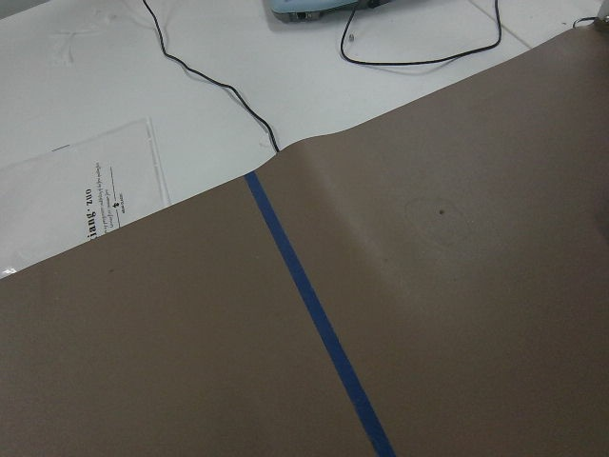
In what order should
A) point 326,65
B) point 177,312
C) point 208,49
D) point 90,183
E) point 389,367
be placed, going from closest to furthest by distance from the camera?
point 389,367 < point 177,312 < point 90,183 < point 326,65 < point 208,49

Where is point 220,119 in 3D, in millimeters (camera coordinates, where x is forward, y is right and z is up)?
(585, -112, 147)

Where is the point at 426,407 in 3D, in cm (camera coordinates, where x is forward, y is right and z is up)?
(27.0, 7.4, -10.7)

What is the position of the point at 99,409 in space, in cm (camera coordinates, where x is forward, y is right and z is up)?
(30.0, -14.0, -12.1)

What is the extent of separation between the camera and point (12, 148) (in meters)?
0.611

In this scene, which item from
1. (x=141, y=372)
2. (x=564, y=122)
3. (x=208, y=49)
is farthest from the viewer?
(x=208, y=49)

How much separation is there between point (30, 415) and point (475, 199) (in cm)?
35.8

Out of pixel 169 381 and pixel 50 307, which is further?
pixel 50 307

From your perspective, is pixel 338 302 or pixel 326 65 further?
pixel 326 65

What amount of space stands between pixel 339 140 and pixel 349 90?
21.3cm

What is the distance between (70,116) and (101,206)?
0.191 m

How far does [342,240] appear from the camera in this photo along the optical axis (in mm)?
341

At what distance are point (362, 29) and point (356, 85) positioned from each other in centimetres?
11.8

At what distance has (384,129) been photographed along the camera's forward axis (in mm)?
395

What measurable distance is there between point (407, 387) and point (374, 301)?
61mm

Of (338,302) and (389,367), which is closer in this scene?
(389,367)

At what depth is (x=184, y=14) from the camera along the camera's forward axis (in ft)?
2.400

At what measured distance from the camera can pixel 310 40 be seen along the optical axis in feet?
2.120

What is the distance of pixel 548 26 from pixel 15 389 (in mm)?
719

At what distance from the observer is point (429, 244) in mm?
328

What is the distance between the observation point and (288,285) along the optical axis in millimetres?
328

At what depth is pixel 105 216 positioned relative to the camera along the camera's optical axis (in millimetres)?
520

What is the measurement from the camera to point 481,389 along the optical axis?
27.0 centimetres
